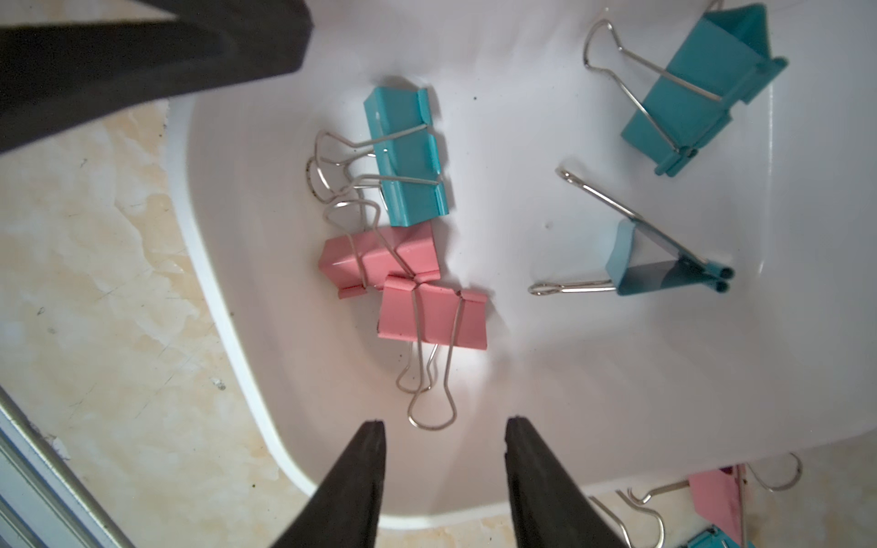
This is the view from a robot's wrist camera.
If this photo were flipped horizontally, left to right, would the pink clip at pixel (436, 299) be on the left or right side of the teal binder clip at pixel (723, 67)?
right
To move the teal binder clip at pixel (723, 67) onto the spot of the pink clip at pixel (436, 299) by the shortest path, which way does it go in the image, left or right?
left
